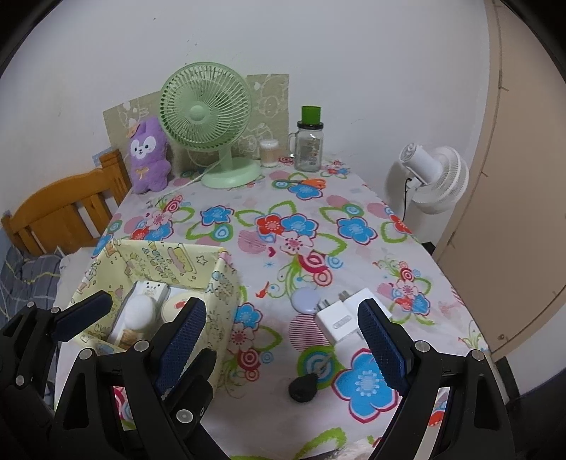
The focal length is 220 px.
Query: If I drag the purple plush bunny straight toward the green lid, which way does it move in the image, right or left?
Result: right
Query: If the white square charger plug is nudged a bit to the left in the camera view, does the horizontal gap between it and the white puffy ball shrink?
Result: yes
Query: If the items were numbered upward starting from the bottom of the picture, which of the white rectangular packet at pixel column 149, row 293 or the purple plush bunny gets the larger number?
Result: the purple plush bunny
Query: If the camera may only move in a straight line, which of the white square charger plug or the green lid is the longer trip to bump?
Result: the green lid
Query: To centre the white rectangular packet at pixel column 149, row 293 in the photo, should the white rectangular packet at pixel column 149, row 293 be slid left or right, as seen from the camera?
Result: right
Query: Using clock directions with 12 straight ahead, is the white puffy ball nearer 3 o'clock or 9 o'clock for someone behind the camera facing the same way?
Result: 9 o'clock
